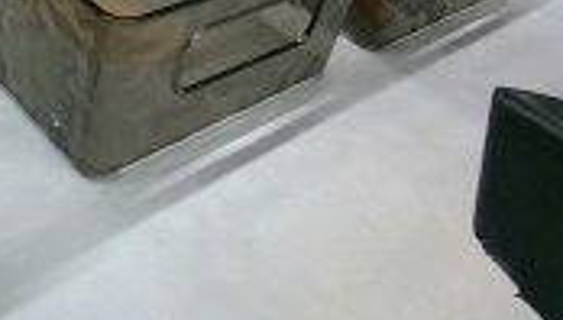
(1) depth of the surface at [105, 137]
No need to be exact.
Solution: 10 in
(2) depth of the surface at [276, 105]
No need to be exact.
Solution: 13 in
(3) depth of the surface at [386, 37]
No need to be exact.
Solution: 15 in
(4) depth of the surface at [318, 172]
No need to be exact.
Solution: 12 in
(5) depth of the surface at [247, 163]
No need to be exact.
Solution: 12 in
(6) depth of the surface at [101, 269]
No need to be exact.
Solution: 10 in
